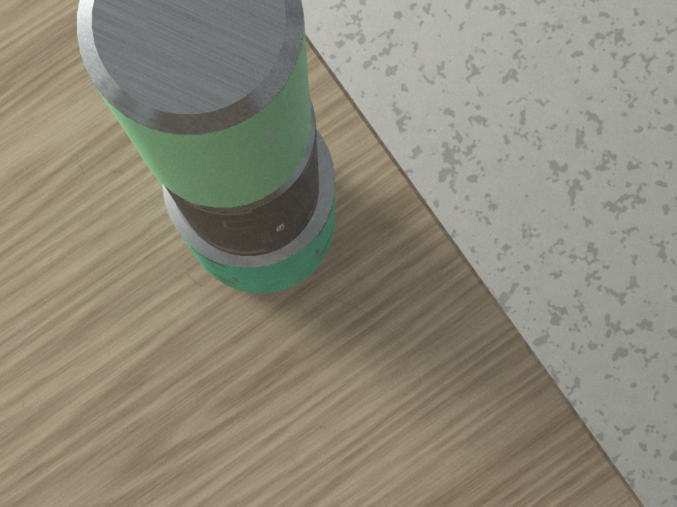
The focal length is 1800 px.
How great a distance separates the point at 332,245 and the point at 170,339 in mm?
83

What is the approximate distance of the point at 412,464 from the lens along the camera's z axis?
0.791m

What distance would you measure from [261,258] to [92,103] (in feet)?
0.550

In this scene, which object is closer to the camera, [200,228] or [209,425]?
[200,228]

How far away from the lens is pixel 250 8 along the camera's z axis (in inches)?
16.35

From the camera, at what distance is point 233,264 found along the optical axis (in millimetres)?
682

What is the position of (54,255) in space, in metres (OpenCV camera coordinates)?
(-0.127, 0.001, 0.801)

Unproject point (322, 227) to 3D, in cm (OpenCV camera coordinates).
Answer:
(-0.6, -1.0, 69.0)

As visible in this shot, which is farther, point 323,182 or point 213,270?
point 213,270

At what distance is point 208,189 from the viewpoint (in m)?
0.504

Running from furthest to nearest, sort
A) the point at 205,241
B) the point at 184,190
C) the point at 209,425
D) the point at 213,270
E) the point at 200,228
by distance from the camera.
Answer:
the point at 209,425 > the point at 213,270 > the point at 205,241 > the point at 200,228 > the point at 184,190

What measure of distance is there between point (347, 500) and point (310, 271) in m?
0.102

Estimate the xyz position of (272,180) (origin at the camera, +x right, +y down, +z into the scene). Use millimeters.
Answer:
(-19, -21, 520)

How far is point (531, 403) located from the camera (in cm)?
79.4

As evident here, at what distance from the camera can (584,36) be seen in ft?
4.891

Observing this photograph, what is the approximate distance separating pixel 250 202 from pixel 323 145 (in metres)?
0.150

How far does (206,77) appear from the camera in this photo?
0.414 m

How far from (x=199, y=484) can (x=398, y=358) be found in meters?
0.104

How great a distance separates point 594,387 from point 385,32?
339mm

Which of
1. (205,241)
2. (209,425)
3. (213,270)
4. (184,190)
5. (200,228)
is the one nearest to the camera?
(184,190)

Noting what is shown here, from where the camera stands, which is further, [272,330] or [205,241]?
[272,330]

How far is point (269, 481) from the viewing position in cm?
79.1

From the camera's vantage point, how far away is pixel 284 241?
0.660 meters
